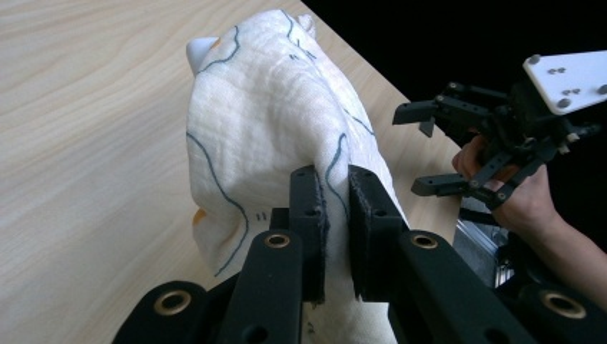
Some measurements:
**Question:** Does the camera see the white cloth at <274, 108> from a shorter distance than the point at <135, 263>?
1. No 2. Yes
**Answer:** 2.

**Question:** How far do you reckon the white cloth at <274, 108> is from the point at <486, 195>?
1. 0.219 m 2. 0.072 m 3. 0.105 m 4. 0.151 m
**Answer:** 1.

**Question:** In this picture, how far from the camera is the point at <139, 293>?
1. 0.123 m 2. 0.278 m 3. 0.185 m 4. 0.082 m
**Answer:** 3.

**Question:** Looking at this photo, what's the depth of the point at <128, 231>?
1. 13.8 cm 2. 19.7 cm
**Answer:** 2.

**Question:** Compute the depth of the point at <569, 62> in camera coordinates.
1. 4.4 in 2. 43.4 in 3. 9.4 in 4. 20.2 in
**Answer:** 3.

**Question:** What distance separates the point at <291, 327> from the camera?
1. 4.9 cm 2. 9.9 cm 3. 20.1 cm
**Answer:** 1.

